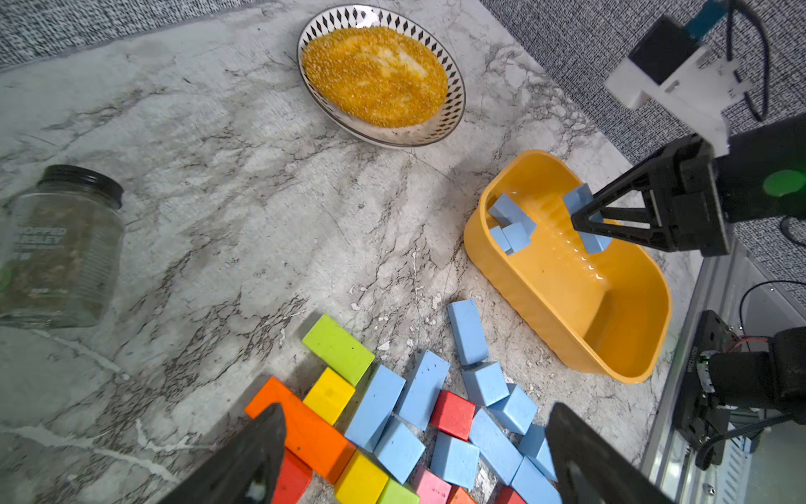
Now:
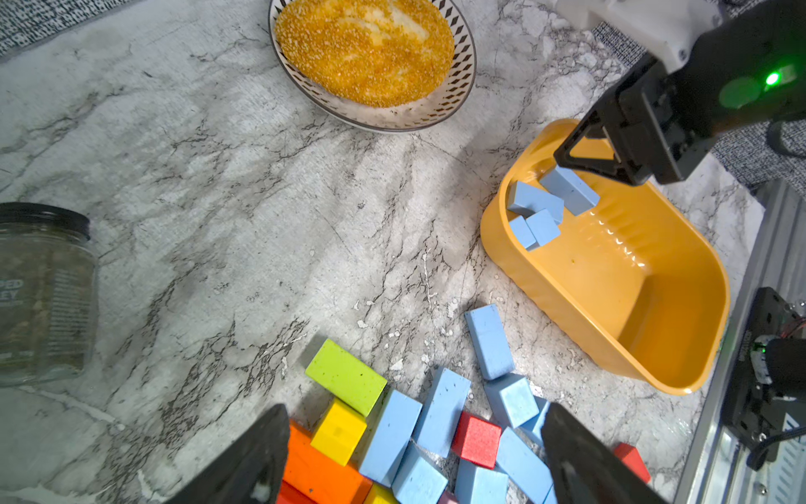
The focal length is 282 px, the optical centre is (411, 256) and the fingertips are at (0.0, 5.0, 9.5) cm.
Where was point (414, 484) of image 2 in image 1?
[395, 446]
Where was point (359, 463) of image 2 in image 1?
[344, 428]
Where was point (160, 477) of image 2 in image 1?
[157, 428]
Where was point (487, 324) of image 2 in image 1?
[467, 315]
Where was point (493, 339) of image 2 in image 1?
[471, 329]
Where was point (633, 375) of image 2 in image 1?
[595, 370]
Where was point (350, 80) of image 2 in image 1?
[361, 102]
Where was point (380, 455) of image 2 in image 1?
[364, 422]
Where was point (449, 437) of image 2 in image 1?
[428, 411]
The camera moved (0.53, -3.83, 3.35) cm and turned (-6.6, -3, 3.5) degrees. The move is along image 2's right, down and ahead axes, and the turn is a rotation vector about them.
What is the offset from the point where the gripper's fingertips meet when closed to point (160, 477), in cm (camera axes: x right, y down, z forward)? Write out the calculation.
Match in image 1: (157, 428)
Lens distortion: small
With the camera's turn undone = (157, 428) rotated by (6.6, 3, -3.5) degrees = (205, 393)
Parallax in y = 393 − 477 = -84 px
Pixels from centre = 393 − 256 = 137 px
Depth = (focal length × move down − pixels from centre × move ahead) / parallax = (282 × (-3.83) − 137 × 3.35) / (-84) = (-1080.06 − 458.95) / (-84) = -1539.01 / (-84) = 18.3 cm
Right of the camera ≈ -16.4 cm
Down from the camera ≈ 13.5 cm
From the fingertips = (right, down, depth) − fingertips = (-16.4, 13.5, 18.3) − (0.0, 5.0, 9.5) = (-16.4, 8.5, 8.8) cm
Between the fingers? no
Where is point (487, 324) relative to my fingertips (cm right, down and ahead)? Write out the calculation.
Match in image 1: (467, 315)
Lens distortion: small
With the camera's turn undone = (467, 315) rotated by (6.6, 3, -3.5) degrees = (484, 278)
Parallax in y = 278 − 324 = -46 px
Pixels from centre = 278 − 256 = 22 px
Depth = (focal length × move down − pixels from centre × move ahead) / parallax = (282 × (-3.83) − 22 × 3.35) / (-46) = (-1080.06 − 73.7) / (-46) = -1153.76 / (-46) = 25.1 cm
Right of the camera ≈ 6.8 cm
Down from the camera ≈ 5.6 cm
From the fingertips = (right, down, depth) − fingertips = (6.8, 5.6, 25.1) − (0.0, 5.0, 9.5) = (6.8, 0.6, 15.6) cm
Between the fingers? no
